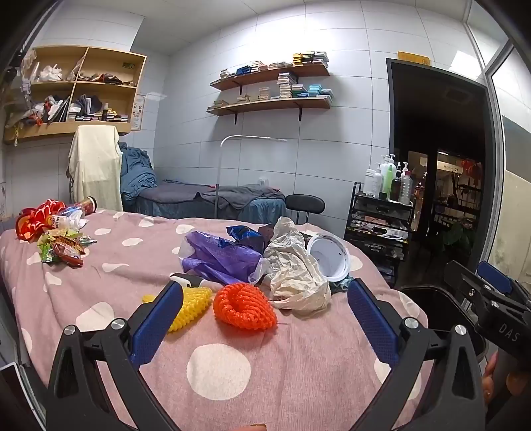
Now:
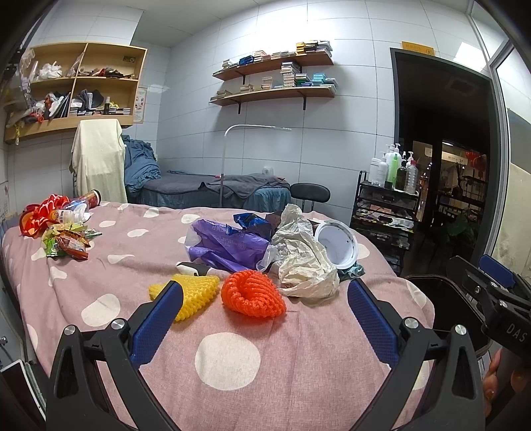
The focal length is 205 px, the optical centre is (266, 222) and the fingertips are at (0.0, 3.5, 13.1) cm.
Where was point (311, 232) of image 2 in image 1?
[303, 245]
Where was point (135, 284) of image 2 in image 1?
[129, 294]
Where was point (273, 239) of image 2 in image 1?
[266, 252]
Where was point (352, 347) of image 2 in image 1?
[342, 359]
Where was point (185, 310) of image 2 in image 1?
[178, 321]
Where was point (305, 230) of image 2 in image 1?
[298, 243]
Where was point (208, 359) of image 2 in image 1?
[200, 370]
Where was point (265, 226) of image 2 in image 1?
[258, 239]
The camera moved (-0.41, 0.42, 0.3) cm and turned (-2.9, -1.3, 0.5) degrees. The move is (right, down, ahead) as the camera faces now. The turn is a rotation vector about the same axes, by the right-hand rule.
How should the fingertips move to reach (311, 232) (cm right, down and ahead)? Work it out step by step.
Match in image 1: (303, 245)
Lens distortion: small
With the camera's turn undone = (303, 245) rotated by (2.9, 1.3, -0.5) degrees = (308, 234)
Disparity in x = 308 - 311 = -3 px, too small to triangulate
Depth ≈ 32.0 cm
Right of the camera = (x - centre x) × depth / focal length = (311 - 266) × 32.0 / 205 = 7.0 cm
Down from the camera = (y - centre y) × depth / focal length = (232 - 222) × 32.0 / 205 = 1.6 cm
From the fingertips = (right, down, depth) - fingertips = (7.0, 1.6, 32.0) - (0.0, 3.5, 13.1) = (7.0, -1.9, 18.9) cm
Would closing now pinch that exact spot? no
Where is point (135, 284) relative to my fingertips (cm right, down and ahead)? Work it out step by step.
Match in image 1: (129, 294)
Lens distortion: too large to triangulate
Depth ≈ 26.9 cm
Right of the camera ≈ -21.2 cm
Down from the camera ≈ 10.0 cm
From the fingertips = (right, down, depth) - fingertips = (-21.2, 10.0, 26.9) - (0.0, 3.5, 13.1) = (-21.2, 6.5, 13.8) cm
Would closing now pinch that exact spot? no
